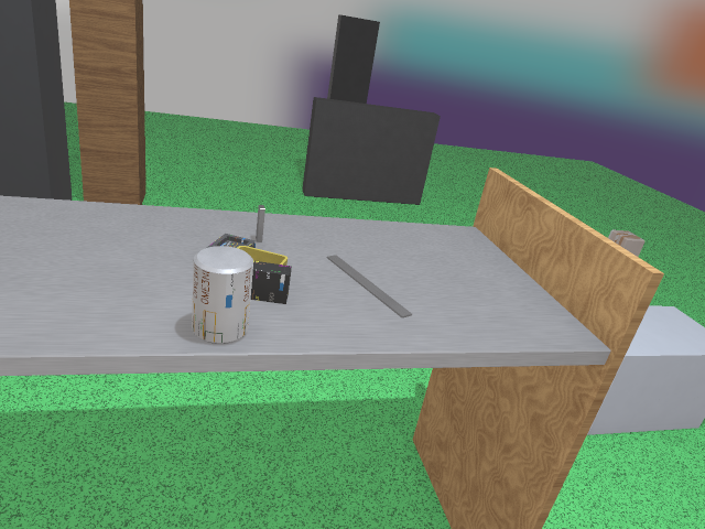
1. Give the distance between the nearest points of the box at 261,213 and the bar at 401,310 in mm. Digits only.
127
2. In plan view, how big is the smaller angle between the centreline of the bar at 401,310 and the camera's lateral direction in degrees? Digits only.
55
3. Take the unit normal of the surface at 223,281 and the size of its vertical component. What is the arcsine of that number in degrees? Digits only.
0
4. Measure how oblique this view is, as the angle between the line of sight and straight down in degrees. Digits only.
64
